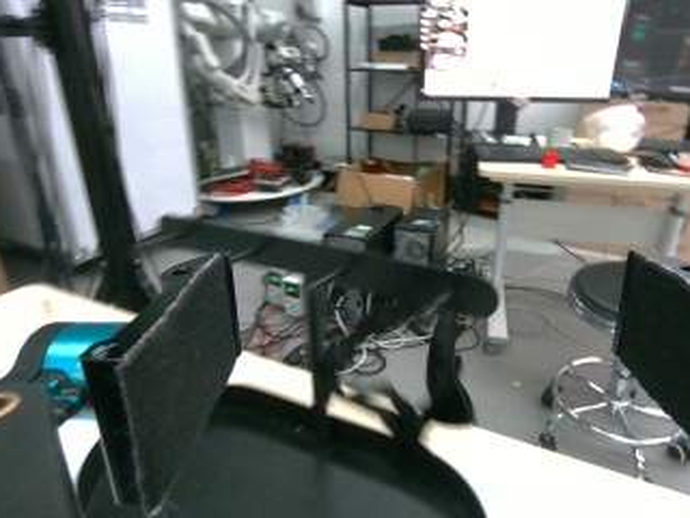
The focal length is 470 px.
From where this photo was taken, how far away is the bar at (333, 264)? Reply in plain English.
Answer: 0.28 m.
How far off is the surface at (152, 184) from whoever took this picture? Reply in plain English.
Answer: Close to 2.39 m.
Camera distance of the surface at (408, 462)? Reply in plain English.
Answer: About 0.36 m.
